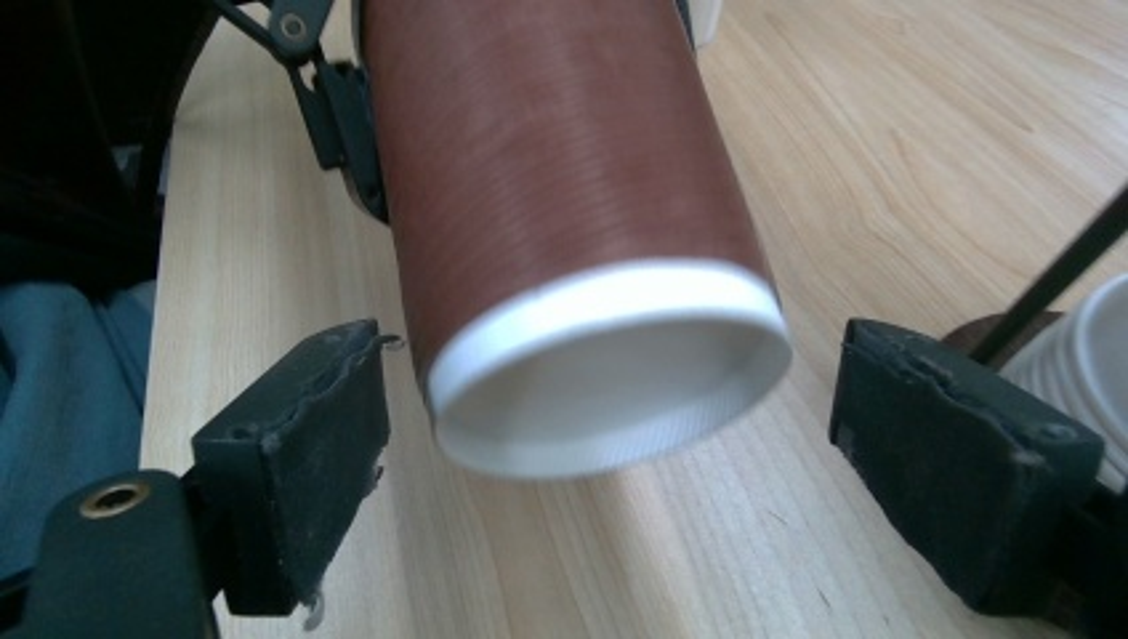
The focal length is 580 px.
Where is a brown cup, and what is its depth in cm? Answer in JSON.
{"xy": [597, 331], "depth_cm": 8.4}
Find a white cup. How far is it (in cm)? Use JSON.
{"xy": [1070, 366], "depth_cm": 14.8}
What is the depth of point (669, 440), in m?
0.118
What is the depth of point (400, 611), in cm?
17.7
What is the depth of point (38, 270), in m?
0.273
